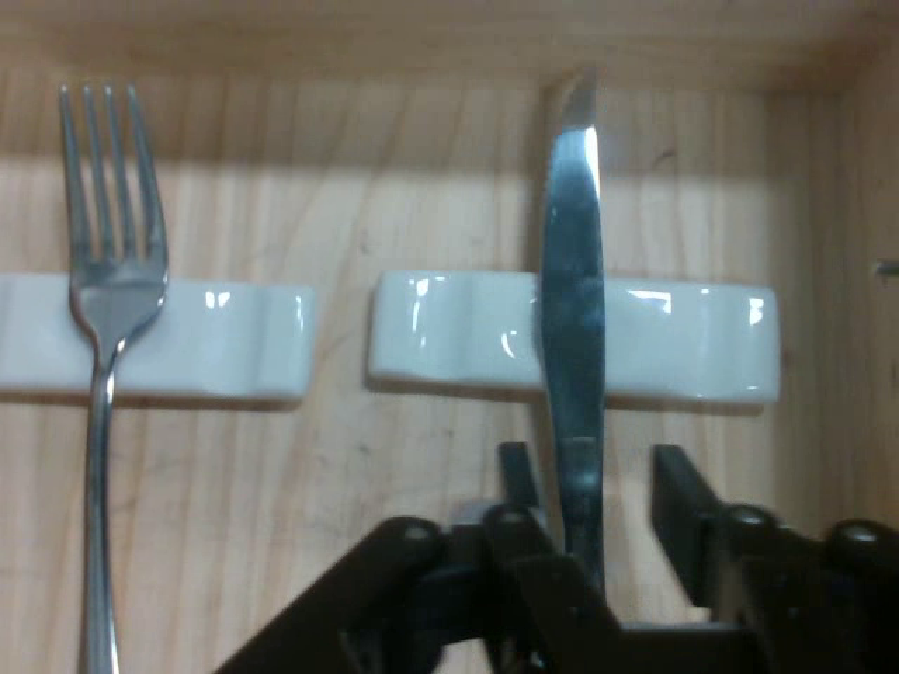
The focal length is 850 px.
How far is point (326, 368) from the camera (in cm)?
23.5
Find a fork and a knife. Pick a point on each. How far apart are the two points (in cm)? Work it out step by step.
Fork: pixel (106, 281), depth ≈ 23.1 cm
Knife: pixel (575, 311), depth ≈ 22.9 cm
Difference across the image ≈ 12.7 cm
Depth difference = 23.1 - 22.9 = 0.2 cm
Straight-line distance = √(difference across the image² + depth difference²) = √(12.7² + 0.2²) = 12.7 cm
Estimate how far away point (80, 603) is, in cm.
22.3
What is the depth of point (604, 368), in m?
0.226
